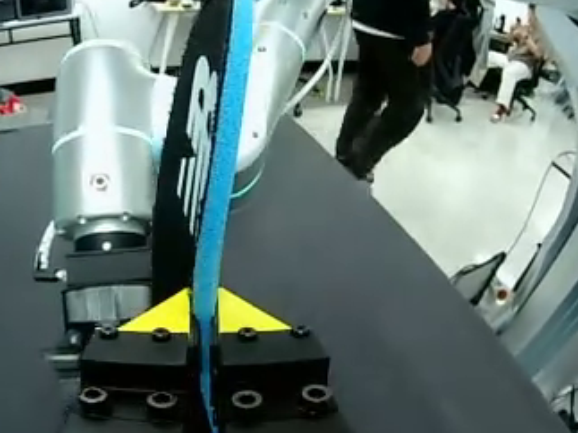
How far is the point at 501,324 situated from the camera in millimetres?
913

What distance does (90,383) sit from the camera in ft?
0.24

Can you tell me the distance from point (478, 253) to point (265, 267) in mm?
1619

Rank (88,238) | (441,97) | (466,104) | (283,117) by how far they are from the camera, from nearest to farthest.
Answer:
(88,238), (283,117), (441,97), (466,104)

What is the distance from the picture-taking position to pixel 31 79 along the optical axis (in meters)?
2.34

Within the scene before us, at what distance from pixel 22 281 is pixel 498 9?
4.79m

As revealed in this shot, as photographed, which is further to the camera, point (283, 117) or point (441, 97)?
point (441, 97)

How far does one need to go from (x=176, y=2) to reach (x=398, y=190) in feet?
6.12

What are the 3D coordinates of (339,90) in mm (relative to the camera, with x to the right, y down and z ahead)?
(480, -1110, 3270)

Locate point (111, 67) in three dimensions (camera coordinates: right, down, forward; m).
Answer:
(-0.161, -0.136, 0.300)

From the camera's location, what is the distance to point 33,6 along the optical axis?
1.72 m

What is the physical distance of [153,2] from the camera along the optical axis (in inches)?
85.42

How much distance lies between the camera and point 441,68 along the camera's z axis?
2.80m

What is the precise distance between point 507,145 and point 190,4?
9.080 feet

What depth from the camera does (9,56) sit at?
213.3 cm

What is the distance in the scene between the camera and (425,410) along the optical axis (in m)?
0.36

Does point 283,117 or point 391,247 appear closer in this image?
point 391,247

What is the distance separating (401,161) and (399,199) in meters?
0.43

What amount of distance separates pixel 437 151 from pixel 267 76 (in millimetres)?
2411

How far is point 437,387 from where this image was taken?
38.3cm

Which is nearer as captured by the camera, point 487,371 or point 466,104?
point 487,371

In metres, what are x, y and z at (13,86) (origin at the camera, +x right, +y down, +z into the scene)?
(-2.174, -0.977, 2.293)

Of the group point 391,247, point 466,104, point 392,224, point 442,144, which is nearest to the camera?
point 391,247
